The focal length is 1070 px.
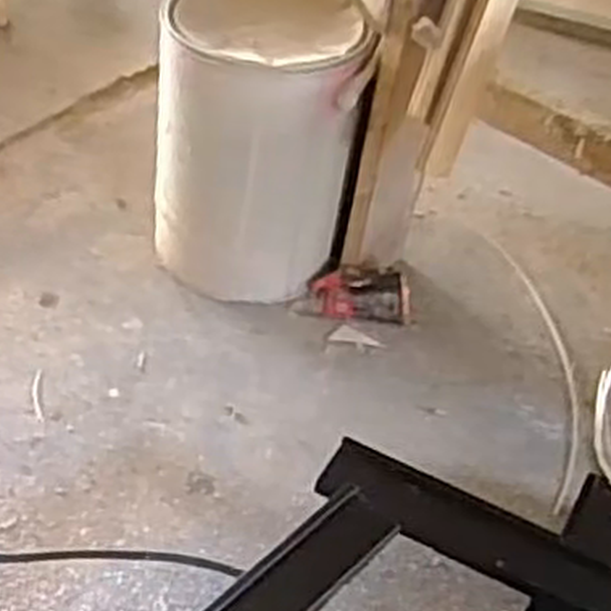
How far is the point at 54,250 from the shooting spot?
0.992 metres

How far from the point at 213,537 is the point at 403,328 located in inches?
11.44

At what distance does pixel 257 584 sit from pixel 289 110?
37.6 cm

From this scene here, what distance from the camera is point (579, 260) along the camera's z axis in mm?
1075

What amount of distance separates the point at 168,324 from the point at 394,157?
0.812 feet

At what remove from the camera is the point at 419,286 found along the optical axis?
1.013 m

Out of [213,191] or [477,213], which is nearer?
[213,191]

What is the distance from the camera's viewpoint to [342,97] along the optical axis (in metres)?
0.859

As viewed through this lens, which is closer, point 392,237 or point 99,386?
point 99,386

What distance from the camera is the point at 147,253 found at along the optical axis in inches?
39.38

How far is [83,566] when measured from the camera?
0.744 m

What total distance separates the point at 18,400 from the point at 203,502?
0.589ft

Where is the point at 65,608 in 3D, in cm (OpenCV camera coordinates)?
(-16.8, 21.1, 71.8)

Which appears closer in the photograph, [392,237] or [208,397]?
[208,397]

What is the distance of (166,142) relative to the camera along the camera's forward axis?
913 mm

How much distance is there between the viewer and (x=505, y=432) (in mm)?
900

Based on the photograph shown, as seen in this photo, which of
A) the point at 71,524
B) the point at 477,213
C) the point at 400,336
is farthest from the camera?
the point at 477,213

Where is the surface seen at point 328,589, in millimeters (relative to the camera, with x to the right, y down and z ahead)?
(15, 181, 670)

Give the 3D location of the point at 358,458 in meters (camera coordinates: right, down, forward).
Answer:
(0.038, 0.109, 0.760)

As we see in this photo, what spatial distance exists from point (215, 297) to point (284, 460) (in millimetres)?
193

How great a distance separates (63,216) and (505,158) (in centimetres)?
46.8

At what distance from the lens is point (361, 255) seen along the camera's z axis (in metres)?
0.978

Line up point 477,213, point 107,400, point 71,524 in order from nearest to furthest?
point 71,524
point 107,400
point 477,213
